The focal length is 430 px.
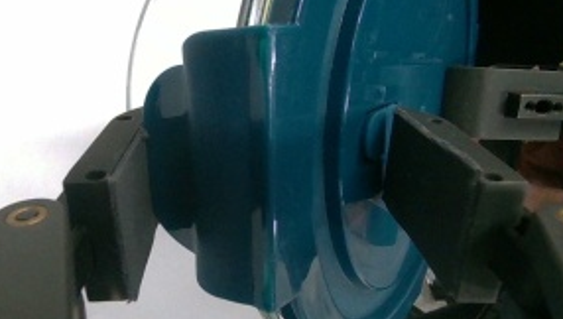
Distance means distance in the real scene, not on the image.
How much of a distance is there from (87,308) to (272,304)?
112mm

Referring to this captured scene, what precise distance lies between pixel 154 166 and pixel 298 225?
3.5cm

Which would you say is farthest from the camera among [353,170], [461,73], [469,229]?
[461,73]

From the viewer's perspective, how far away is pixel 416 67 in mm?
141

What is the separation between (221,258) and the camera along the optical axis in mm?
93

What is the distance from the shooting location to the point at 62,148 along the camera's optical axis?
0.176 metres

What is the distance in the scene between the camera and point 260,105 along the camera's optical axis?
81 mm

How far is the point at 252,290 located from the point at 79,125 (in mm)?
132

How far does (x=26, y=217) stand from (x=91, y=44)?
151mm

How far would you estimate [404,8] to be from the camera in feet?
0.407

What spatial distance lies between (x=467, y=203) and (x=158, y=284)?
0.503ft

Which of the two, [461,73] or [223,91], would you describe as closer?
[223,91]

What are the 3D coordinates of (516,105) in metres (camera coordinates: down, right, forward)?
(-0.018, 0.078, 0.148)

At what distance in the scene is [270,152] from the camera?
0.273 feet

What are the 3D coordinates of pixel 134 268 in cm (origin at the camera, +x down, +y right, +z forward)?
(2.2, -3.0, 8.5)

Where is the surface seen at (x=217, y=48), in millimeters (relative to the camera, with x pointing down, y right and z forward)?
(-21, -12, 81)

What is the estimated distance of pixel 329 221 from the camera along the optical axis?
105 millimetres

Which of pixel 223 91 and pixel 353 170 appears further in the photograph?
pixel 353 170

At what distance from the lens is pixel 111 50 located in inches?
8.13

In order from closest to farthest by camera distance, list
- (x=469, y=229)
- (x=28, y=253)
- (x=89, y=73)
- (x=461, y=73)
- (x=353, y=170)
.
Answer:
1. (x=28, y=253)
2. (x=469, y=229)
3. (x=353, y=170)
4. (x=461, y=73)
5. (x=89, y=73)

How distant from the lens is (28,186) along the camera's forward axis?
0.162 metres

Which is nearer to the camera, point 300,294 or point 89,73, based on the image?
point 300,294

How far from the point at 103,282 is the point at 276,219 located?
3.6 centimetres
